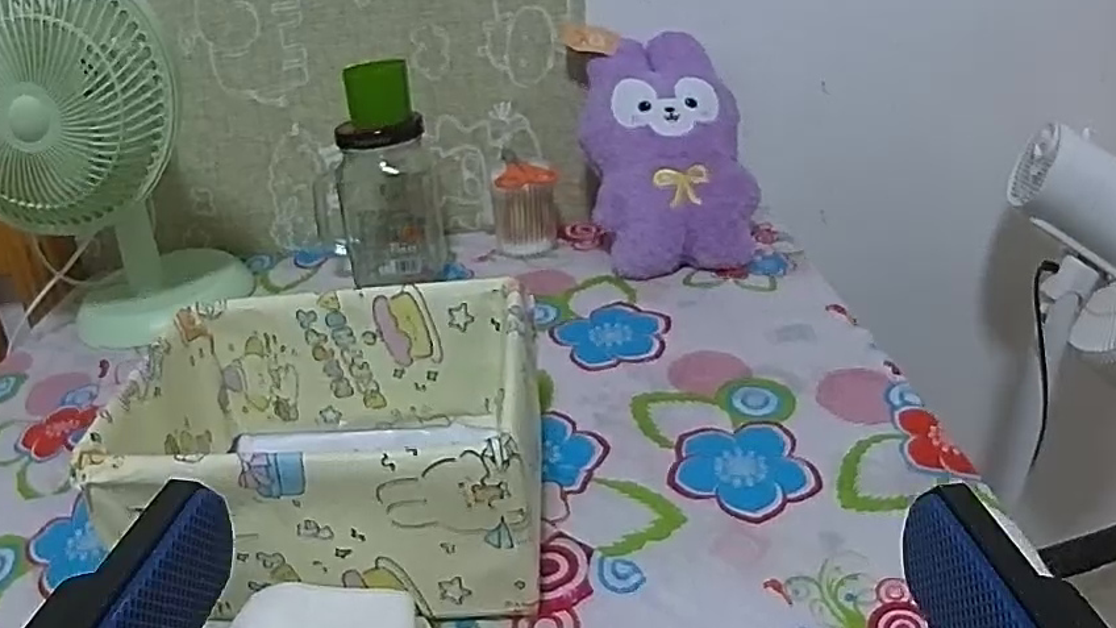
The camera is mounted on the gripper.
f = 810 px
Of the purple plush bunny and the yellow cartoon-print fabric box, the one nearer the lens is the yellow cartoon-print fabric box.
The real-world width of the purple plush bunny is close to 12 cm.
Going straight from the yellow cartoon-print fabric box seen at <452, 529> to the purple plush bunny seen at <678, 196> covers 39 cm.
